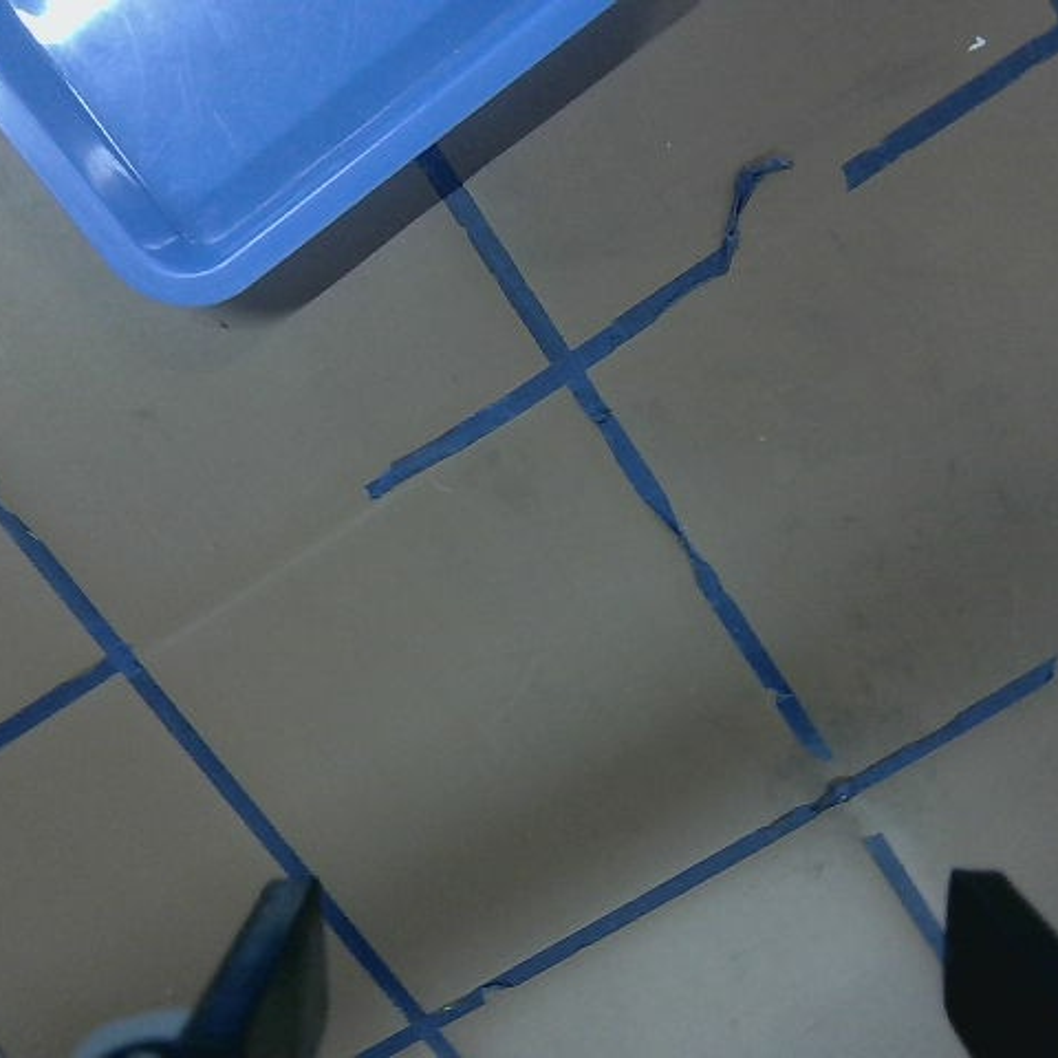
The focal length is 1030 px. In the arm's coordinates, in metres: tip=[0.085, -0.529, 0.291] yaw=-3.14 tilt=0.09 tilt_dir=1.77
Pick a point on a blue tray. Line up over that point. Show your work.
Blue tray: at (203, 133)
Going straight down, the gripper lands at: (569, 526)
Error right in the image ≈ -0.144 m
Error up in the image ≈ 0.164 m
Image right, in the arm's axes = (cos(yaw), sin(yaw)) = (cos(-3.14), sin(-3.14)) = (-1.000, -0.002)
Image up, in the arm's axes = (-sin(yaw), cos(yaw)) = (0.002, -1.000)
Move = error right × image right + error up × image up = -0.144 × (-1.000, -0.002) + 0.164 × (0.002, -1.000) = (0.144, -0.164) m
New position = tip + move = (0.085, -0.529) + (0.144, -0.164) = (0.229, -0.693) m
Length of the move = √(0.144² + (-0.164)²) = 0.218 m
Lined up already (within 0.02 m)? 0.218 ≥ 0.02, so no
